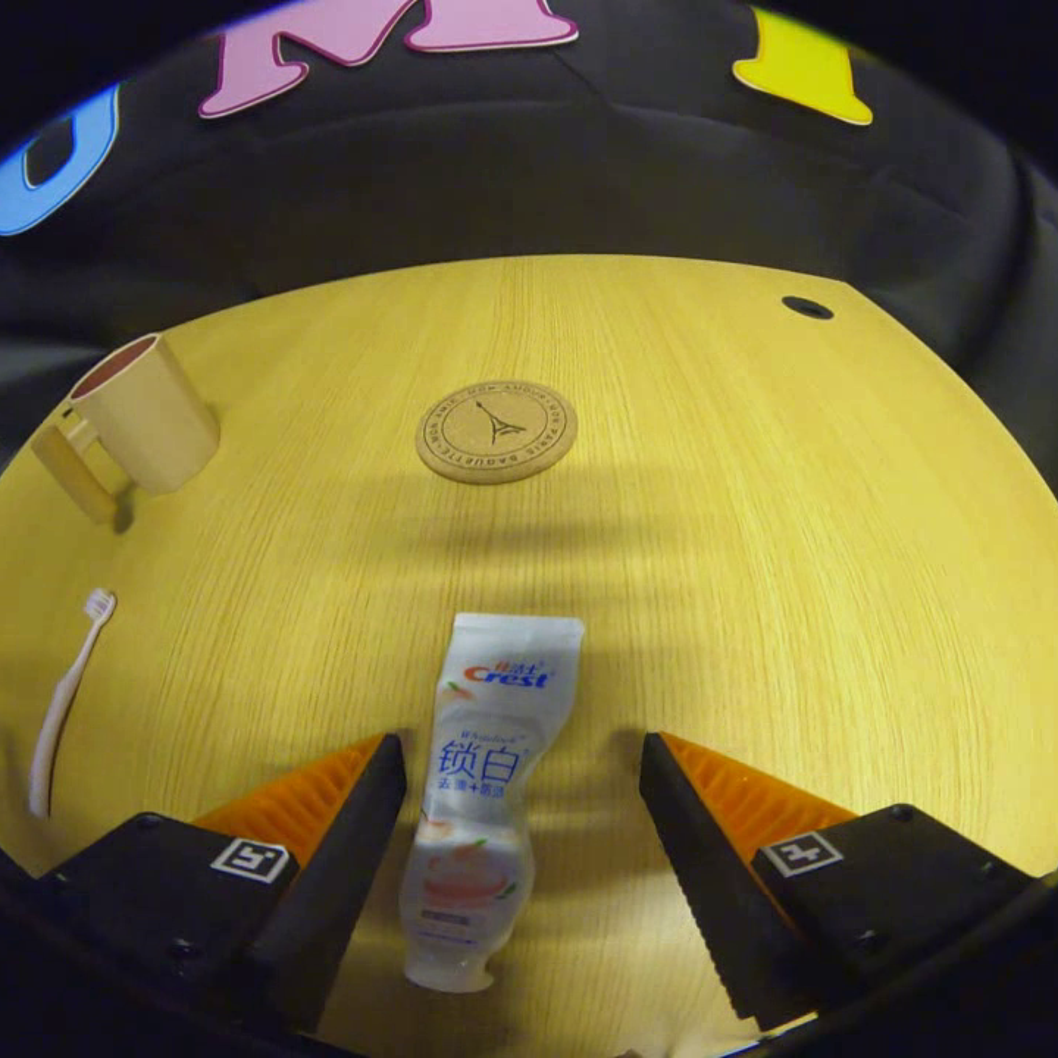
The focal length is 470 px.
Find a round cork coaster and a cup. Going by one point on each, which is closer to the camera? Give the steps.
Round cork coaster: pixel (495, 435), depth ≈ 26.8 cm
Cup: pixel (137, 406), depth ≈ 20.9 cm
Compare the depths: 20.9 < 26.8
Closer to the camera: cup
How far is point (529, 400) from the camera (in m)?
0.29
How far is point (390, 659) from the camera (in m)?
0.19
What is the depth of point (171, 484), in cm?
26.6
